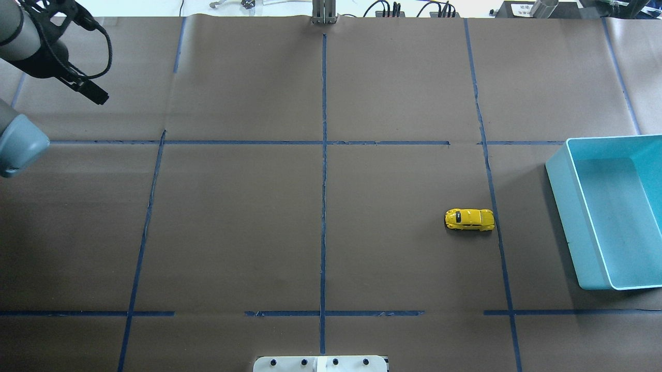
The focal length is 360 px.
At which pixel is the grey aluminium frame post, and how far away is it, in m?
(324, 12), 0.991 m
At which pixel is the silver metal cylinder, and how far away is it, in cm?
(540, 9), 107.6 cm
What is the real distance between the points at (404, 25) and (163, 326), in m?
0.972
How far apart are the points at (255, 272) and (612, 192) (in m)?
0.849
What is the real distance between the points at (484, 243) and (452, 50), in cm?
53.8
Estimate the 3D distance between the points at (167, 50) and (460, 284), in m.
0.956
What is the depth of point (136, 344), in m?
0.732
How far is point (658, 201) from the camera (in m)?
0.831
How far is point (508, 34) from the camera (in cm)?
102.4
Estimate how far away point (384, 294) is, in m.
0.769
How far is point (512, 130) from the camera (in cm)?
91.4
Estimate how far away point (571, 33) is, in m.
1.026
